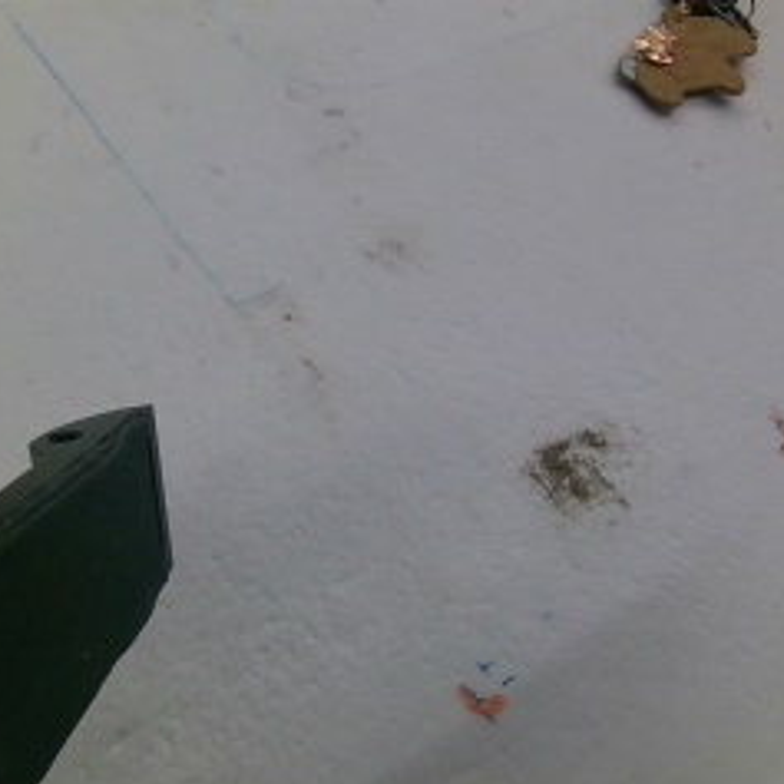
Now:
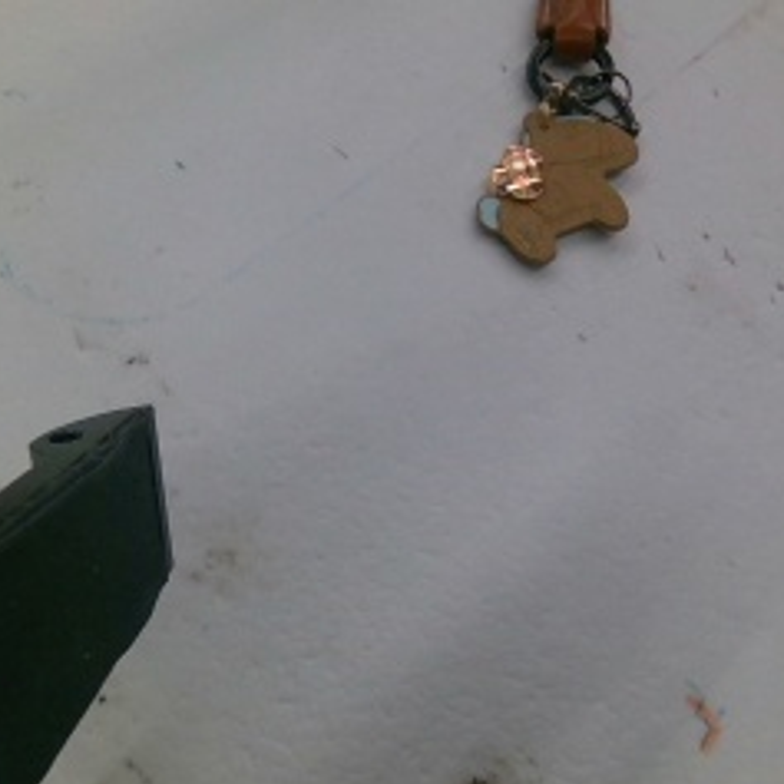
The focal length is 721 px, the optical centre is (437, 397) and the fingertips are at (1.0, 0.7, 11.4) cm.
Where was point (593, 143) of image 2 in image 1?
[718, 38]
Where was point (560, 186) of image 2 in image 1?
[689, 60]
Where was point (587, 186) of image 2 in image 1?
[712, 64]
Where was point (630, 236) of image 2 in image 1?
[743, 107]
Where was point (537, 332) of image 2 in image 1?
[661, 155]
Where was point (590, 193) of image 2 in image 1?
[714, 68]
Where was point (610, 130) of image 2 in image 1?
[733, 31]
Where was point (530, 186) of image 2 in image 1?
[665, 54]
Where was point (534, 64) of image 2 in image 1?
out of view
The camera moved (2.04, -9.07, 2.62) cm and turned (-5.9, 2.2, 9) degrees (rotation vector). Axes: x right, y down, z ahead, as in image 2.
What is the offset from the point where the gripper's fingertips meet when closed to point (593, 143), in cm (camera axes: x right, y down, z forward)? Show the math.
Same point in image 1: (718, 38)
Lens distortion: small
Corrected for the turn = (718, 38) rotated by (5.9, -2.2, -9) degrees = (635, -95)
Disparity in y = -95 - 143 = -238 px
Pixels from centre = -95 - 397 = -492 px
Depth = (focal length · move down - pixels from centre · move ahead) / disparity = (721 · (-9.07) - (-492) · 2.62) / (-238) = (-6539.47 - (-1289.04)) / (-238) = -5250.43 / (-238) = 22.1 cm
Right of the camera = (x - centre x) · depth / focal length = (593 - 437) · 22.1 / 721 = 4.8 cm
Down from the camera = (y - centre y) · depth / focal length = (143 - 397) · 22.1 / 721 = -7.8 cm
Offset = (right, down, depth) - fingertips = (4.8, -7.8, 22.1) - (1.0, 0.7, 11.4) = (3.8, -8.5, 10.7) cm
Between the fingers? no
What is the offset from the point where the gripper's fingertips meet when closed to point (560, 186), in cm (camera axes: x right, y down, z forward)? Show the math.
Same point in image 1: (689, 60)
Lens distortion: small
Corrected for the turn = (689, 60) rotated by (5.9, -2.2, -9) degrees = (608, -66)
Disparity in y = -66 - 186 = -252 px
Pixels from centre = -66 - 397 = -463 px
Depth = (focal length · move down - pixels from centre · move ahead) / disparity = (721 · (-9.07) - (-463) · 2.62) / (-252) = (-6539.47 - (-1213.06)) / (-252) = -5326.41 / (-252) = 21.1 cm
Right of the camera = (x - centre x) · depth / focal length = (560 - 437) · 21.1 / 721 = 3.6 cm
Down from the camera = (y - centre y) · depth / focal length = (186 - 397) · 21.1 / 721 = -6.2 cm
Offset = (right, down, depth) - fingertips = (3.6, -6.2, 21.1) - (1.0, 0.7, 11.4) = (2.6, -6.9, 9.7) cm
Between the fingers? no
